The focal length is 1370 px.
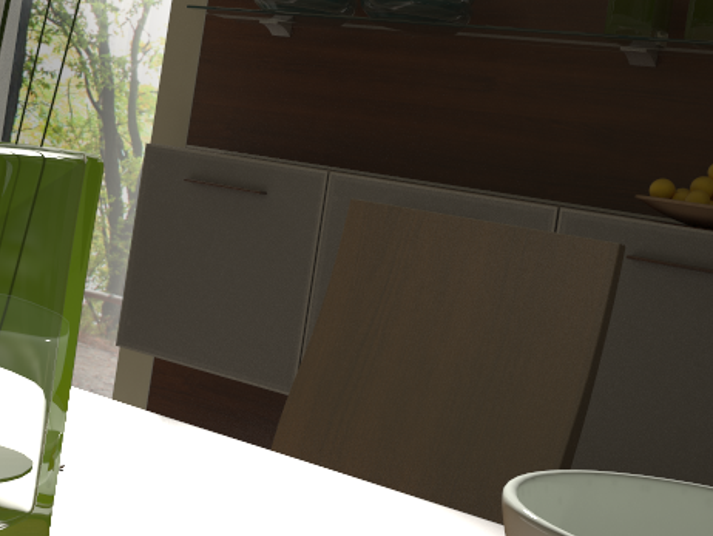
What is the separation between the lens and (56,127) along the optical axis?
181 inches

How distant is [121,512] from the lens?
3.20 ft

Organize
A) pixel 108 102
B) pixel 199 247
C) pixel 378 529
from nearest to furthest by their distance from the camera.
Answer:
pixel 378 529 < pixel 199 247 < pixel 108 102

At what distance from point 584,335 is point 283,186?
200cm

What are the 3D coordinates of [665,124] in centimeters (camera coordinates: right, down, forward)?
(72, -34, 330)

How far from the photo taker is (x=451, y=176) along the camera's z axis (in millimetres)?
3597

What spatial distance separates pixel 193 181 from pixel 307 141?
41 cm

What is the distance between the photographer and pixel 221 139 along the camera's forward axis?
4010 mm

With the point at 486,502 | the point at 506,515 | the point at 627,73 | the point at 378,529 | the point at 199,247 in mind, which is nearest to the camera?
the point at 506,515

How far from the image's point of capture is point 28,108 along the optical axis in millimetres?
4678

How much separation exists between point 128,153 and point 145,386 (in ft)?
2.54

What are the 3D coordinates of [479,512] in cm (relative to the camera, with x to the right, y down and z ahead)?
(13, 26, 152)

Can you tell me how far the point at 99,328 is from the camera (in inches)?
176

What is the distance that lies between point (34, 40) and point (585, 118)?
2150 mm

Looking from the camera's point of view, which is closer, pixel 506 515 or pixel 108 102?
pixel 506 515

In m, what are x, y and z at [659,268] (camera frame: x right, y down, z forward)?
(0.63, 0.00, 2.94)

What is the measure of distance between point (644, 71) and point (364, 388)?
192 cm

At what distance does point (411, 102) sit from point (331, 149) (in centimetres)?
28

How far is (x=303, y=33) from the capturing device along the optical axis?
386 centimetres

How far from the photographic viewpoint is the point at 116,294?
4431 mm

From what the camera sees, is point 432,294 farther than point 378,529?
Yes

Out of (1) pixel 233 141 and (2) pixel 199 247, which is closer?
(2) pixel 199 247

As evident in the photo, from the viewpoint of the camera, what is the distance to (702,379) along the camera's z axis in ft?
9.48
